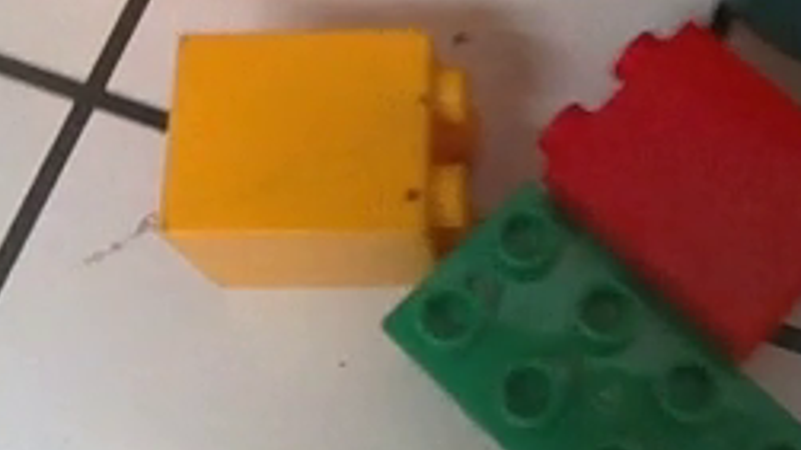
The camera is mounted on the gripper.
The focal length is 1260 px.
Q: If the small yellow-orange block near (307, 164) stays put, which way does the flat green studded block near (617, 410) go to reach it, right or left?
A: Left.
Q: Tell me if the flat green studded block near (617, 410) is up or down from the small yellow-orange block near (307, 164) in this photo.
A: Down.
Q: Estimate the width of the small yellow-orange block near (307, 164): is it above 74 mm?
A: No.
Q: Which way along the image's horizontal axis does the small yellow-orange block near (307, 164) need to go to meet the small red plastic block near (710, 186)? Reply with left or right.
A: Right.
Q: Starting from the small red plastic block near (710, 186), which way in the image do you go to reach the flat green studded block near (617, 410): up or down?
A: Down.
